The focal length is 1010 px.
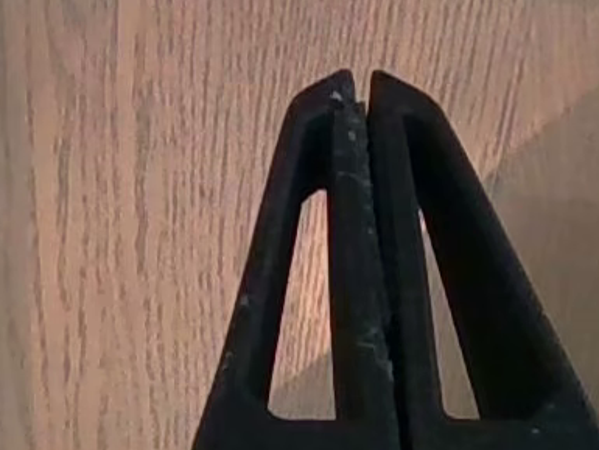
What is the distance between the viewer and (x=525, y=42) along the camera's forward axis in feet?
1.556

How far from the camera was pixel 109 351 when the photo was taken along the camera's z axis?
54.7 cm

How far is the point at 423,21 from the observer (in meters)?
0.469

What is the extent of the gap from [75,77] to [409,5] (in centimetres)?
16.1

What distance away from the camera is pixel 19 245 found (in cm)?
51.7

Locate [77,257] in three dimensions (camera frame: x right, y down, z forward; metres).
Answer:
(-0.115, 0.017, 0.521)

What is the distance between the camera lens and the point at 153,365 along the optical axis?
551 mm

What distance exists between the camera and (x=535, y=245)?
0.521 meters

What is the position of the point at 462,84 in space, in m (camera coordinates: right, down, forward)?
(0.076, -0.067, 0.483)

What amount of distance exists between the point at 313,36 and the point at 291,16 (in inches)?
0.55

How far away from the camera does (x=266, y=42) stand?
472mm

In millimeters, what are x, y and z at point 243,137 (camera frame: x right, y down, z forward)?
(-28, -42, 493)

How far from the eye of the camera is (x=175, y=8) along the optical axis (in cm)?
46.4

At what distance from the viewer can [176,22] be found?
467mm
